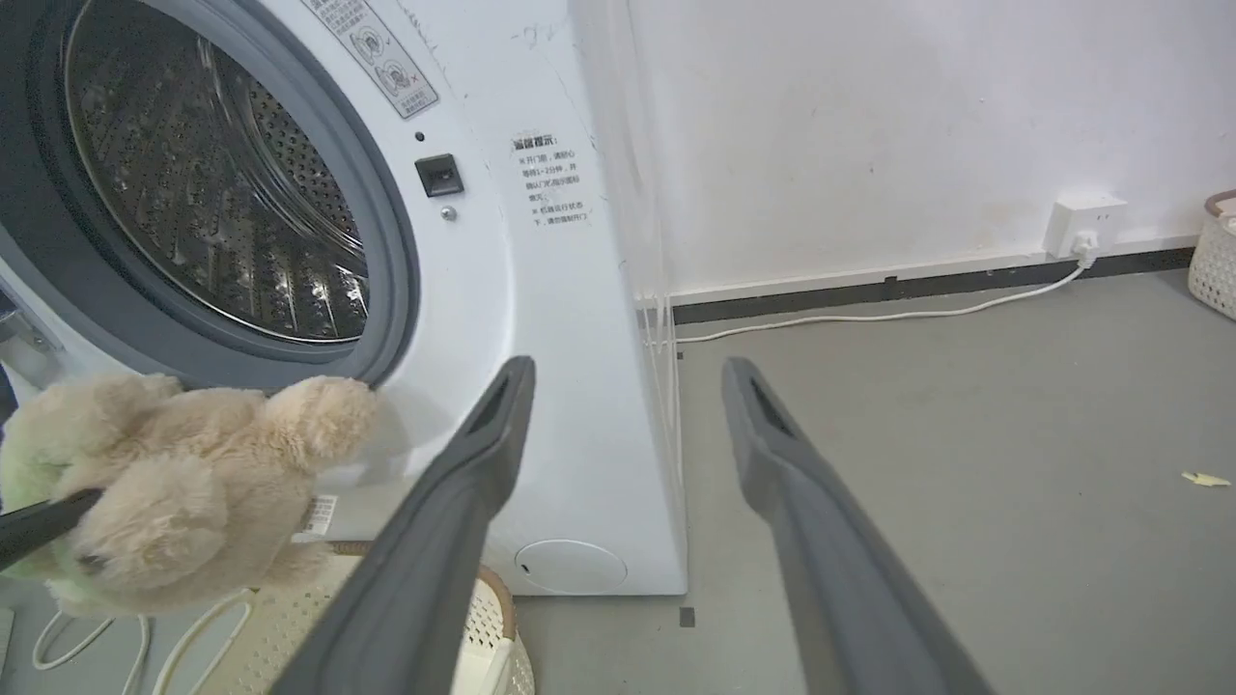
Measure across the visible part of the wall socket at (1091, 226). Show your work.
Physical size ~ 10.8 cm
Opposite edges: (1048, 228), (1122, 225)
Size in pixels = sqrt((1122 - 1048)**2 + (228 - 225)**2) = 74 px
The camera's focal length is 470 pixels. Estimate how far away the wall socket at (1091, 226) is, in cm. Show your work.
Distance from the camera = focal length * physical size / size in pixels = 470 * 10.8 / 74 = 68.6 cm
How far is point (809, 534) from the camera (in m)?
0.07
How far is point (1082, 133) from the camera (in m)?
0.67
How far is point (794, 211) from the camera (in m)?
0.78
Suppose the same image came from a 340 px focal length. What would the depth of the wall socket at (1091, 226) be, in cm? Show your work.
Distance from the camera = focal length * physical size / size in pixels = 340 * 10.8 / 74 = 49.6 cm
